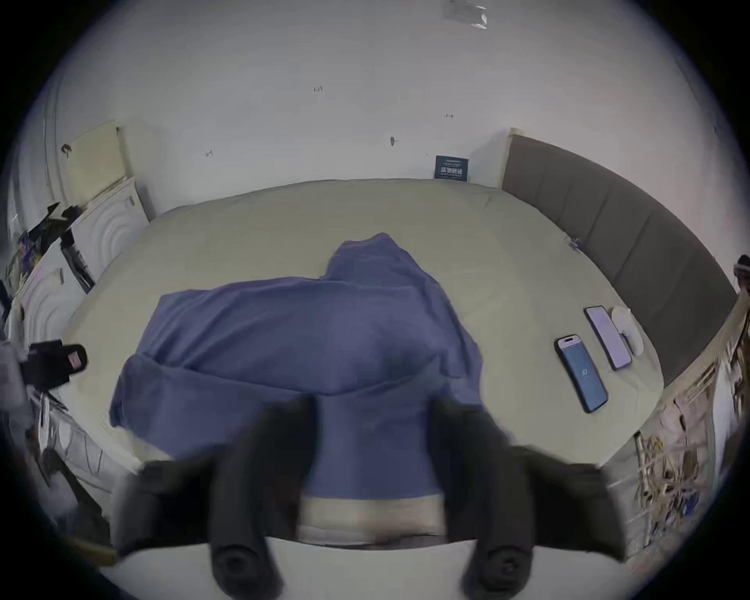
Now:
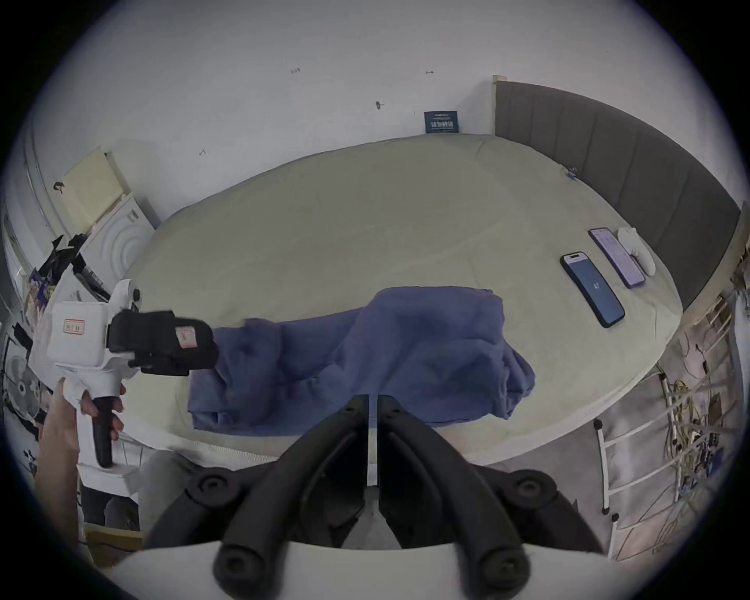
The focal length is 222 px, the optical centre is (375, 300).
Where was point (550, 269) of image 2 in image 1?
[542, 352]
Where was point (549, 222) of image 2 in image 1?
[547, 297]
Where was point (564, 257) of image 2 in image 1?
[558, 340]
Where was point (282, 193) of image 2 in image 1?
[282, 220]
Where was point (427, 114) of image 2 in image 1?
[438, 158]
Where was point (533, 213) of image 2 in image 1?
[533, 287]
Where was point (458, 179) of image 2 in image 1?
[462, 239]
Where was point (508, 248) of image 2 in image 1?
[505, 327]
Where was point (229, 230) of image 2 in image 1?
[221, 249]
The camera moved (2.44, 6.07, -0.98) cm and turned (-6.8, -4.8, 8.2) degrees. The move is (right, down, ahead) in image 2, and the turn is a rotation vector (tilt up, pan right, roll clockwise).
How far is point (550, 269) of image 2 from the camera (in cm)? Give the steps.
Same point in image 1: (542, 352)
Lens distortion: too large to triangulate
Depth: about 29.1 cm
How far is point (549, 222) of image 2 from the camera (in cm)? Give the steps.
Same point in image 1: (547, 297)
Lens distortion: too large to triangulate
Depth: about 35.1 cm
